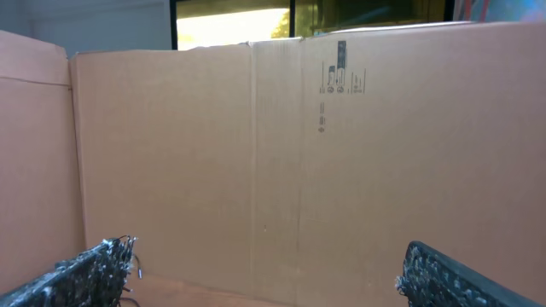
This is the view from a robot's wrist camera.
Q: Looking at this photo, is pixel <117, 113> or pixel <392, 124> farther from where the picture was taken?
A: Pixel <117, 113>
Q: Tell me how far into the scene pixel <499, 208> sits, measured from the camera.
A: 61.6 centimetres
Q: In this picture, how far from the camera is pixel <235, 271>?
A: 85.7 centimetres
Q: How much distance separates the camera from pixel <422, 170>?
A: 65.6 centimetres
Q: What's the spatial distance between pixel <392, 124> and pixel <422, 170>?
A: 13.2 centimetres
Q: More than 120 centimetres between the camera and pixel <216, 135>? (Y/N)
A: N
Q: What is the true 3D distance from pixel <117, 113> to pixel <235, 271>?
A: 64.9 centimetres
Q: What's the straight distance from pixel <160, 104> over to pixel <499, 208>?
A: 93.6 centimetres
